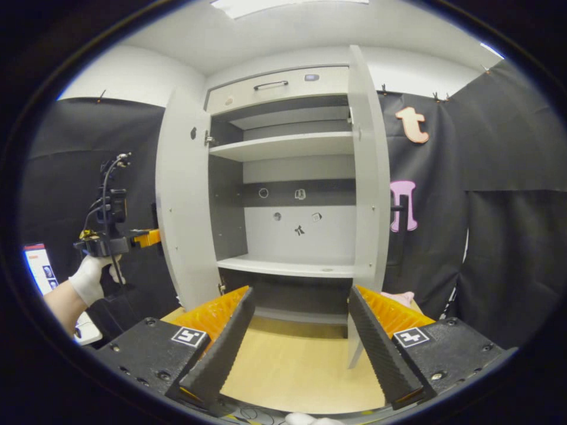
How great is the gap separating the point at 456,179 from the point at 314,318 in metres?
1.14

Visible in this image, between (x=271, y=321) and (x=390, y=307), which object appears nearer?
(x=390, y=307)

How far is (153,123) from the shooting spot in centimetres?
91.0

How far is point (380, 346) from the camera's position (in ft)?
0.21

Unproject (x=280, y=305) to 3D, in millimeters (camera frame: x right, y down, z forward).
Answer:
(-18, 435, 700)

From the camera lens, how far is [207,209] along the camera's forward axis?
1.921 feet

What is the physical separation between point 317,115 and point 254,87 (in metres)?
0.27

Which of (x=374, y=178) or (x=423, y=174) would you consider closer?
(x=374, y=178)

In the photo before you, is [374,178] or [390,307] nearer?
[390,307]

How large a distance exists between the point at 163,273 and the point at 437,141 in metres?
1.89

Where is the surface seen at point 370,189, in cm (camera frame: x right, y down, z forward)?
(13.8, -4.2, 27.8)

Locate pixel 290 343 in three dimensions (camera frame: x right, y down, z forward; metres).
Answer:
(0.014, 0.557, 0.556)

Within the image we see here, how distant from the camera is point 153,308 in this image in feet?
3.05

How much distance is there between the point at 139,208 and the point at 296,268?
101.6cm

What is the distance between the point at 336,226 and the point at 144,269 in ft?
3.85

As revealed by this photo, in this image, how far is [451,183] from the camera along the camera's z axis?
30.37 inches

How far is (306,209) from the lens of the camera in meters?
0.83

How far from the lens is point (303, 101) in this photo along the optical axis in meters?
0.51

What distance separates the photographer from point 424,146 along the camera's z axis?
0.81 meters

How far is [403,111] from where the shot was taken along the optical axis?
830 mm

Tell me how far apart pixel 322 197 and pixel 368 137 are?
0.56m

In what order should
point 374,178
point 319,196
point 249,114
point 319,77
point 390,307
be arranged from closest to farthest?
point 390,307
point 374,178
point 319,77
point 249,114
point 319,196

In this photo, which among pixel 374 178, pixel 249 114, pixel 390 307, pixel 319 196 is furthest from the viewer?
pixel 319 196
